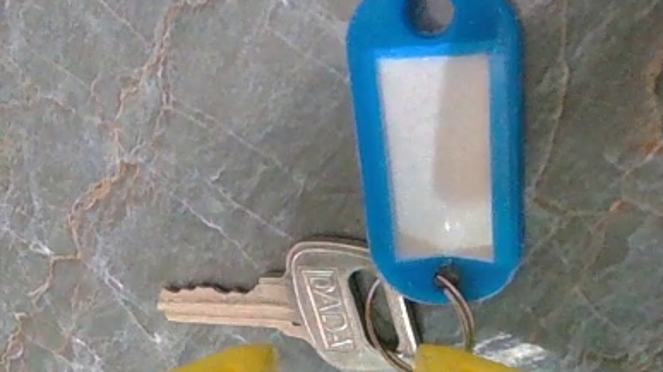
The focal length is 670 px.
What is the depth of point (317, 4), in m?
0.093
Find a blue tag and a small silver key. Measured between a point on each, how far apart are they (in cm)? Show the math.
Blue tag: at (436, 76), depth ≈ 8.6 cm
Small silver key: at (310, 304), depth ≈ 11.0 cm
Gap across the image ≈ 4.0 cm
Depth gap = 11.0 - 8.6 = 2.4 cm
Straight-line distance = √(gap across the image² + depth gap²) = √(4.0² + 2.4²) = 4.7 cm
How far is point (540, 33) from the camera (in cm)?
8.1
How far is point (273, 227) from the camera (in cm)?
11.0
